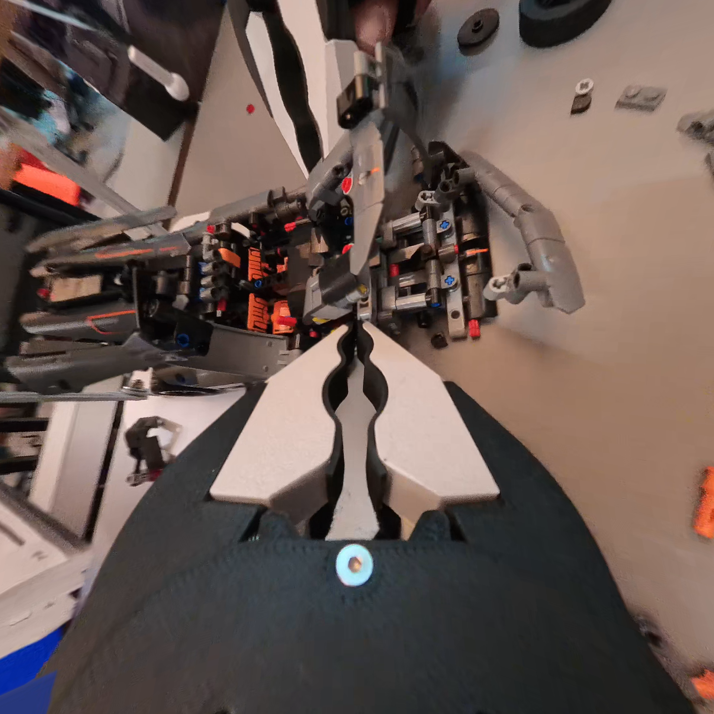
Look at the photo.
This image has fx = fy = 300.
What's the depth to the point at (392, 305)?
A: 0.077 m
B: 0.111 m
C: 0.053 m
D: 0.161 m

D: 0.161 m

What's the range from the camera to the point at (268, 168)?
A: 0.559 m
B: 2.443 m
C: 0.268 m
D: 1.169 m

C: 0.268 m

Is the distance from the camera to the point at (574, 120) smaller than the distance from the camera to the point at (33, 121)?
A: Yes
B: No

A: Yes

Checking: how far is the point at (24, 87) from my camera right now?
A: 1.641 m
B: 2.626 m

B: 2.626 m

Looking at this photo, what's the depth of the point at (317, 238)?
A: 0.164 m
B: 0.290 m
C: 0.093 m

A: 0.164 m

The point at (33, 121) and the point at (423, 248): distance?
A: 2.324 m
B: 4.702 m

B: 4.702 m

Where along the depth axis is the point at (423, 248), counting from the camera?
A: 0.157 m
B: 0.093 m
C: 0.267 m
D: 0.452 m

A: 0.157 m

